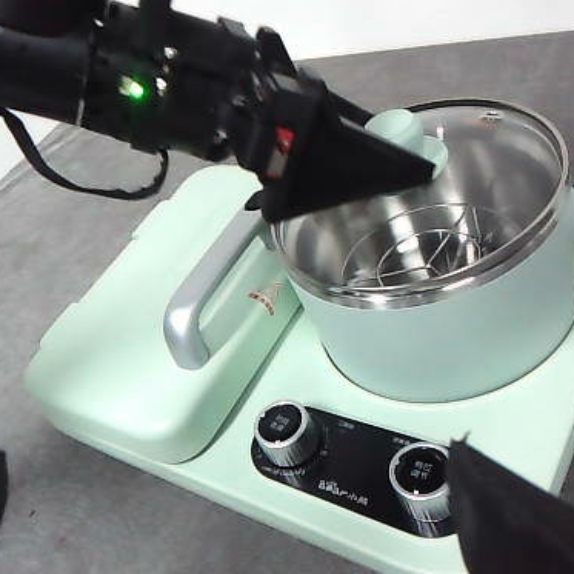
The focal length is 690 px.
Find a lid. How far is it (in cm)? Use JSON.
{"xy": [400, 250], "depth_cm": 40.9}
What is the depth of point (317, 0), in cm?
82.0
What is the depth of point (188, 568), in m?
0.439
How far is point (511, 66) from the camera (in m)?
0.678
